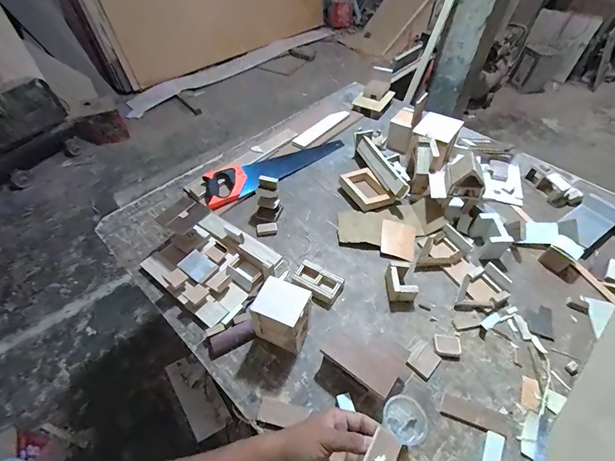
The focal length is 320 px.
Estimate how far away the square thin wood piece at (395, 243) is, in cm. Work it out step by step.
Edges: (400, 222), (400, 259)
Actual size ~ 10.2 cm
Size in pixels = 259 - 222 = 37 px
Depth = focal length * actual size / size in pixels = 320 * 10.2 / 37 = 88.2 cm
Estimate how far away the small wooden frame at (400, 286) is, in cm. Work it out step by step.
Edges: (401, 261), (401, 302)
Actual size ~ 9.7 cm
Size in pixels = 302 - 261 = 41 px
Depth = focal length * actual size / size in pixels = 320 * 9.7 / 41 = 75.7 cm
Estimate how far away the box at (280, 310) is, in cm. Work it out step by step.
Edges: (249, 306), (308, 332)
Actual size ~ 13.2 cm
Size in pixels = sqrt((308 - 249)**2 + (332 - 306)**2) = 64 px
Depth = focal length * actual size / size in pixels = 320 * 13.2 / 64 = 66.0 cm
